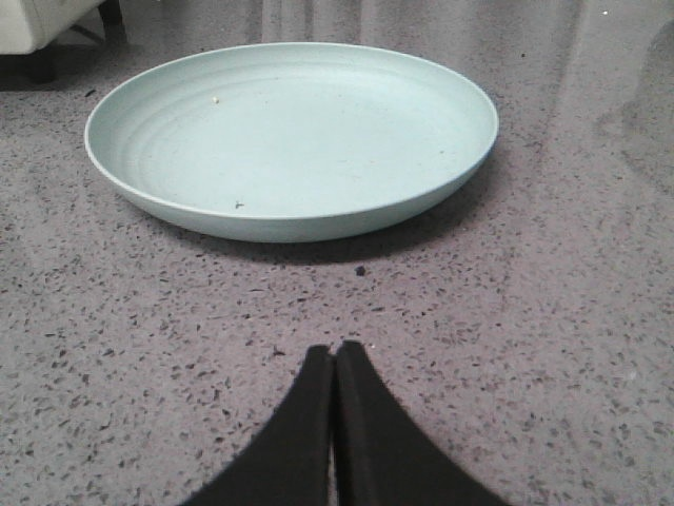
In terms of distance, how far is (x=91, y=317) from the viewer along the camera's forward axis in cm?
18.4

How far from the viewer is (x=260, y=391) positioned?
0.525 feet

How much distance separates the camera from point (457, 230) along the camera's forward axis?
0.225m

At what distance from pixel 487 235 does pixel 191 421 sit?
0.139m

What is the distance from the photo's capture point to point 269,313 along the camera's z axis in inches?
7.31

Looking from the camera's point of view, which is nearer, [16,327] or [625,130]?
[16,327]

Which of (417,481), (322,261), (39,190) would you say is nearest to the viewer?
(417,481)

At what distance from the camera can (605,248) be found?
21.5 centimetres

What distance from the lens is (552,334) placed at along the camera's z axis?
0.178 m

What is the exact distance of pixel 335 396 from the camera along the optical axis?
0.091 meters

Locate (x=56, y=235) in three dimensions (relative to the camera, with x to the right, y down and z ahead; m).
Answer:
(-0.122, -0.003, 0.223)

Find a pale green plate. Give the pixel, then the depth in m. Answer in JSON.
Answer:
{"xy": [290, 137], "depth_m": 0.287}

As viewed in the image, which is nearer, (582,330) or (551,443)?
(551,443)

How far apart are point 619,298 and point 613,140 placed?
0.448ft

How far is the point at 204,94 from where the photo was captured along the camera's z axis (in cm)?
31.9

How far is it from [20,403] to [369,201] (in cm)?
15.2

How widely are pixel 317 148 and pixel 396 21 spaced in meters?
0.267

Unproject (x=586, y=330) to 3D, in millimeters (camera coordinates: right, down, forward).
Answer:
(85, 31, 180)
